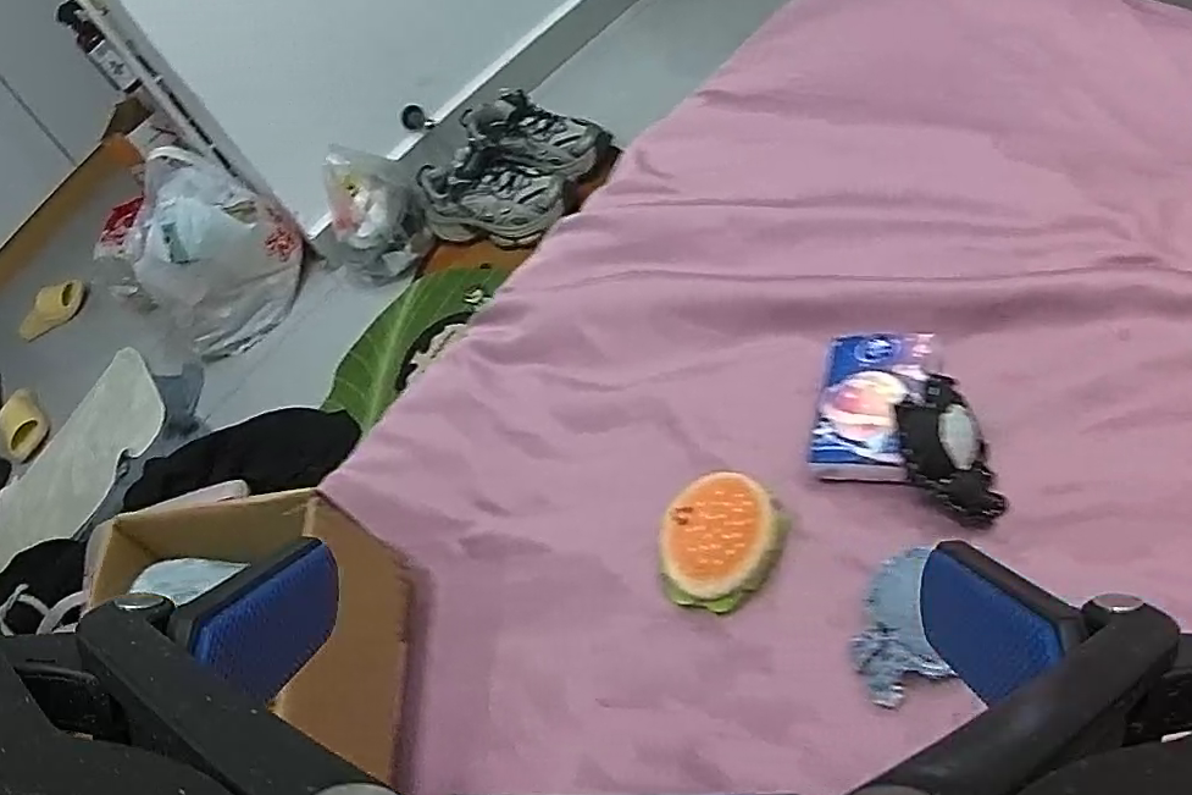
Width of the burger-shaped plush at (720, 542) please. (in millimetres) 53
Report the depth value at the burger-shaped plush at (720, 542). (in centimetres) 38.0
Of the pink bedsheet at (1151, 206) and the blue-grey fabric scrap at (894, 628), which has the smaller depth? blue-grey fabric scrap
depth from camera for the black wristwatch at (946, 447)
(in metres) 0.358
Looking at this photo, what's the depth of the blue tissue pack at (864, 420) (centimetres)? 39.5
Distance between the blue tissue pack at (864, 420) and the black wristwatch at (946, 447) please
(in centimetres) 4.6
